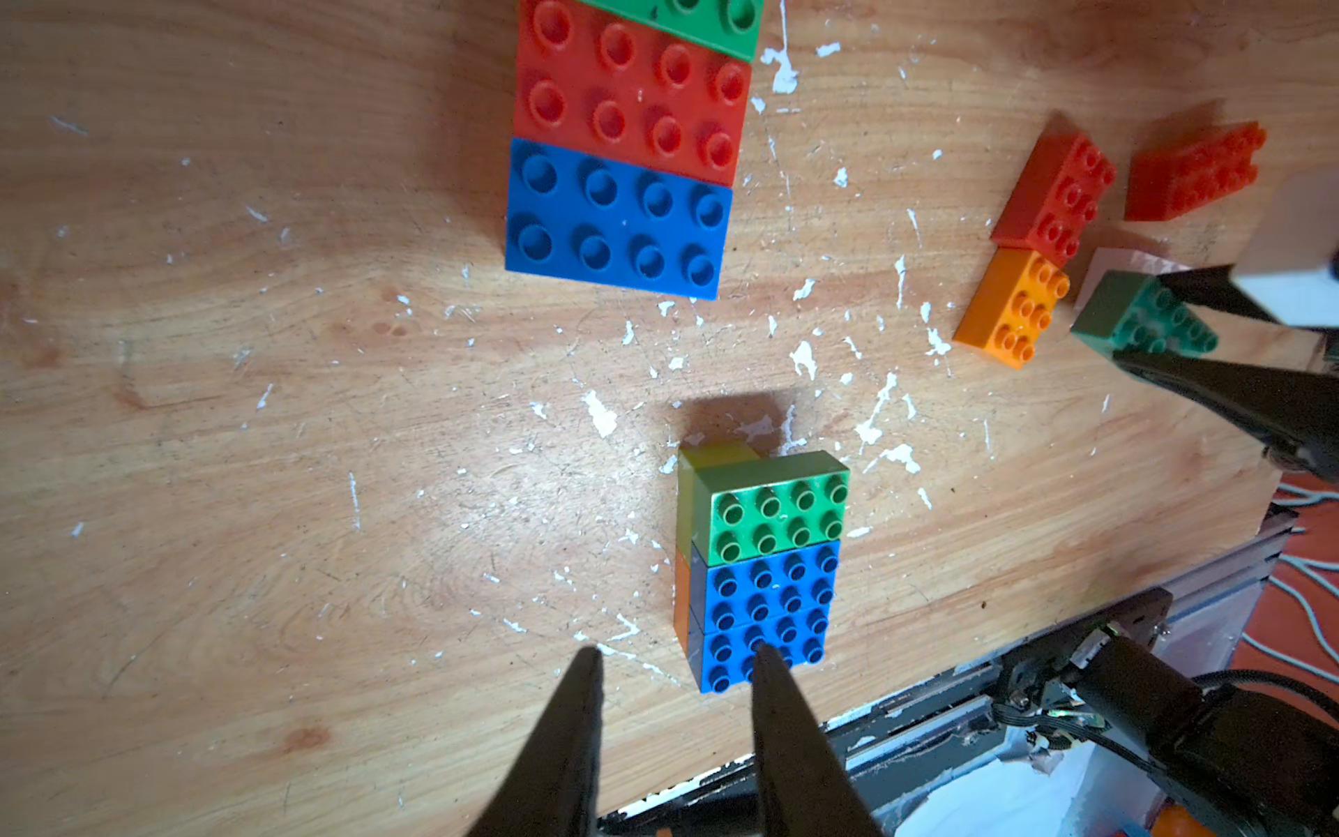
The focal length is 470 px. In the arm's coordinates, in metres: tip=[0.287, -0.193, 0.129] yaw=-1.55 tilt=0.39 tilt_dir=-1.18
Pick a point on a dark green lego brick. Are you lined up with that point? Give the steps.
Dark green lego brick: at (769, 507)
Going straight down, the gripper lands at: (578, 449)
Gap right in the image ≈ 0.066 m
Gap up in the image ≈ -0.016 m
Image right, in the arm's axes = (cos(yaw), sin(yaw)) = (cos(-1.55), sin(-1.55)) = (0.021, -1.000)
Image up, in the arm's axes = (-sin(yaw), cos(yaw)) = (1.000, 0.021)
Move = gap right × image right + gap up × image up = 0.066 × (0.021, -1.000) + (-0.016) × (1.000, 0.021) = (-0.015, -0.066) m
Target = tip + move = (0.287, -0.193) + (-0.015, -0.066) = (0.272, -0.259) m
Distance to move = √((-0.015)² + (-0.066)²) = 0.068 m
Lined up (within 0.02 m)? 0.068 ≥ 0.02, so no
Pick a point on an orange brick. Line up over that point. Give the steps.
Orange brick: at (1006, 318)
Going straight down, the gripper lands at: (578, 449)
Gap right in the image ≈ 0.206 m
Gap up in the image ≈ 0.042 m
Image right, in the arm's axes = (cos(yaw), sin(yaw)) = (cos(-1.55), sin(-1.55)) = (0.021, -1.000)
Image up, in the arm's axes = (-sin(yaw), cos(yaw)) = (1.000, 0.021)
Move = gap right × image right + gap up × image up = 0.206 × (0.021, -1.000) + 0.042 × (1.000, 0.021) = (0.046, -0.205) m
Target = tip + move = (0.287, -0.193) + (0.046, -0.205) = (0.333, -0.398) m
Distance to move = √(0.046² + (-0.205)²) = 0.210 m
Lined up to begin with (within 0.02 m)? 0.210 ≥ 0.02, so no
